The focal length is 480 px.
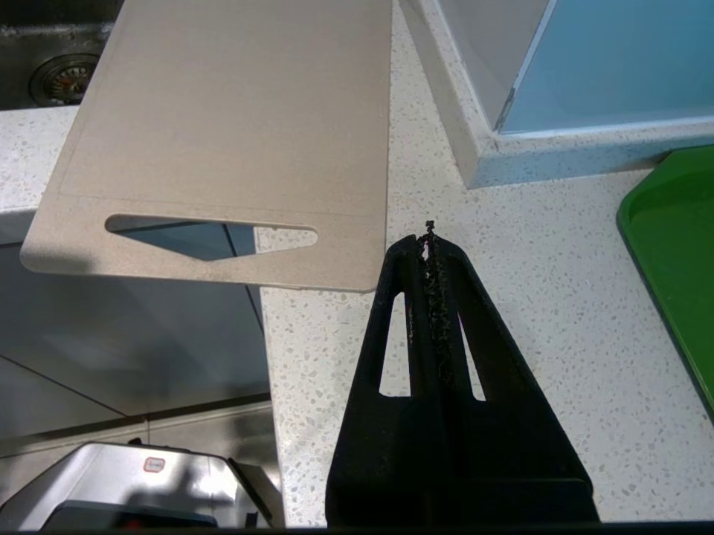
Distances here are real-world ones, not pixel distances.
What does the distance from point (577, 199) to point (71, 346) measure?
60.4cm

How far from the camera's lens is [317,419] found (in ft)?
1.008

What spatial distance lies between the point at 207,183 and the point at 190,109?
0.078m

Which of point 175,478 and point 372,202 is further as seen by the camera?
point 175,478

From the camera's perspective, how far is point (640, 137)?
39.3 centimetres

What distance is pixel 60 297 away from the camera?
495mm

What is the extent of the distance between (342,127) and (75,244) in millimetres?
226

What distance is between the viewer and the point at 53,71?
0.700 m

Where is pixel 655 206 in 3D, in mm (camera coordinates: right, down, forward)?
(271, -55, 419)

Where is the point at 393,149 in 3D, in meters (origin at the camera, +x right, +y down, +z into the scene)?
(0.032, -0.103, 0.416)

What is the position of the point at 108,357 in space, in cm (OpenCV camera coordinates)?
(-33.6, 12.2, 65.9)

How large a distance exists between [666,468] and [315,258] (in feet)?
0.930

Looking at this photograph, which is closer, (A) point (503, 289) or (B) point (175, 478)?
(A) point (503, 289)

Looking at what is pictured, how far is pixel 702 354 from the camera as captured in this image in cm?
35.1

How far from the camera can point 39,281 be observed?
1.513 ft

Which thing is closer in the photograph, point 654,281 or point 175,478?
point 654,281

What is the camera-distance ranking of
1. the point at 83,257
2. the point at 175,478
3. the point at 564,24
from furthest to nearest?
the point at 175,478
the point at 83,257
the point at 564,24

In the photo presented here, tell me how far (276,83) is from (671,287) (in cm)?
38.1

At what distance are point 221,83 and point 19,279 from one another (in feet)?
0.853

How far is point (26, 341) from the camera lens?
57.7 centimetres

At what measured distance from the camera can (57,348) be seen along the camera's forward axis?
0.604m

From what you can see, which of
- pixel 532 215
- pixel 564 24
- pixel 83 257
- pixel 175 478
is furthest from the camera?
pixel 175 478

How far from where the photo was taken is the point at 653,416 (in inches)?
12.88
